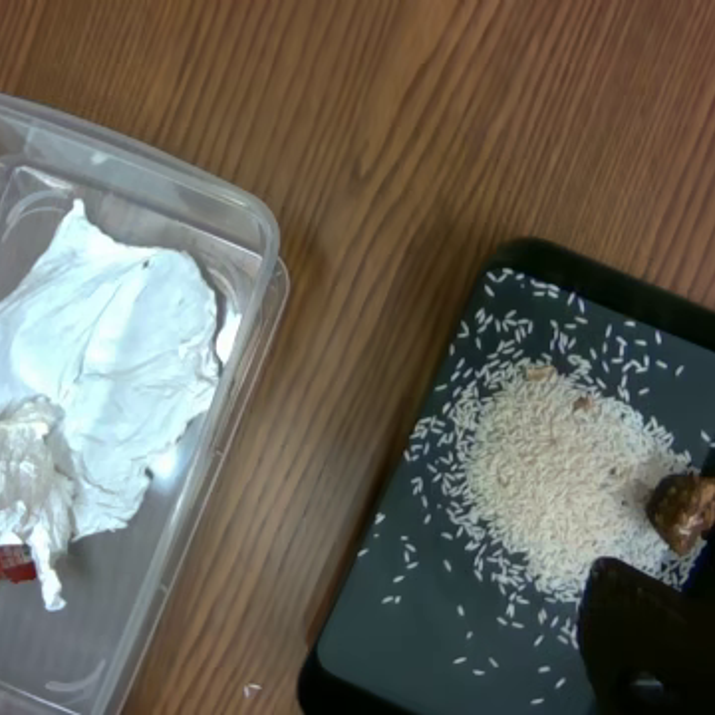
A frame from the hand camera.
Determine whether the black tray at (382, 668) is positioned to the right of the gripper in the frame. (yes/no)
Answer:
yes
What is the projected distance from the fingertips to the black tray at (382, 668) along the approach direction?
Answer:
18.6 centimetres
